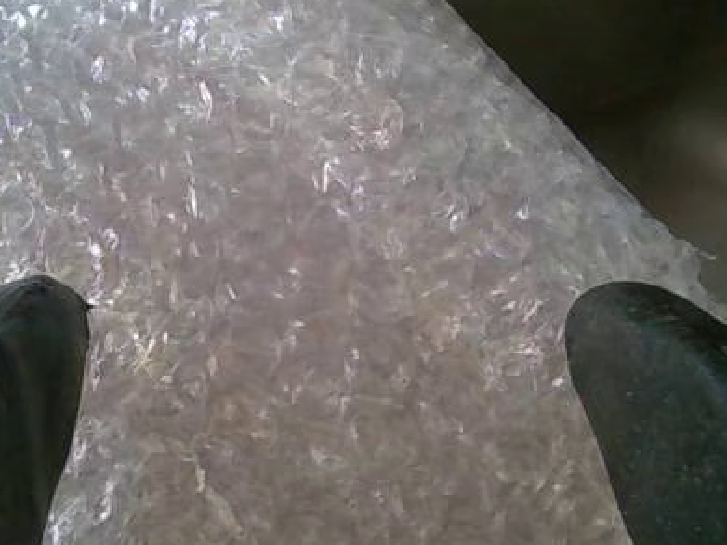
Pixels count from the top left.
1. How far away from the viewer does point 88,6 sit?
160 mm, roughly.
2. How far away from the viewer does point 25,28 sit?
153 mm, roughly.
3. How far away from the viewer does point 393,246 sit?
135 mm, roughly.
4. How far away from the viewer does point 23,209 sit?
125 mm, roughly.
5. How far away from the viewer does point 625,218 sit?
144 mm, roughly.
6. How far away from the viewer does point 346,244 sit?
134 mm, roughly.
